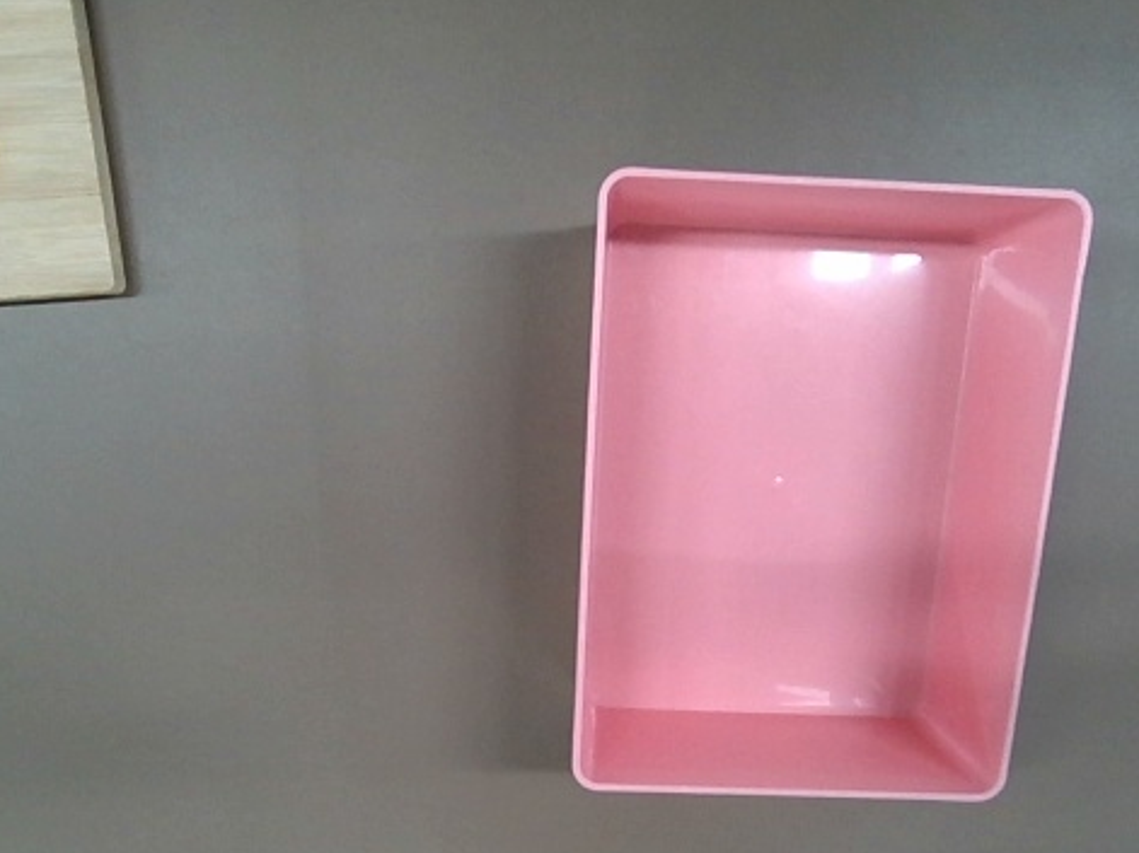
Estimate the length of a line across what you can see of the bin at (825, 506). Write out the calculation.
Real span ≈ 25.7 cm
Edge pixels: (586, 478), (1050, 501)
Span in the image = √((1050 − 586)² + (501 − 478)²) = 465 px
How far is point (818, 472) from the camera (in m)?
0.577
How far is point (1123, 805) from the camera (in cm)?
62.6
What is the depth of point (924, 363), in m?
0.563
